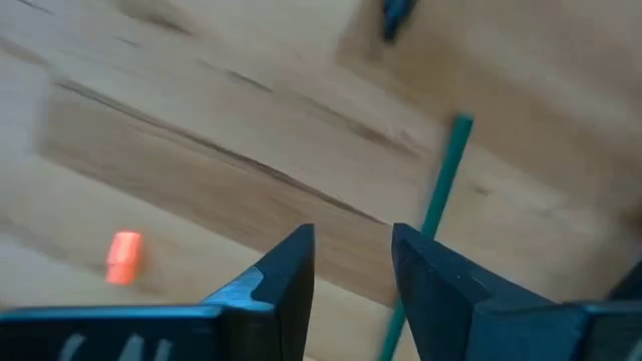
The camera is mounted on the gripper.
**Which direction in the picture, right or left, would the orange eraser travel if it were pushed directly away from the gripper?**
left

**If this photo were printed as a transparency, would the orange eraser appear on the left or right when viewed face-down?**
right

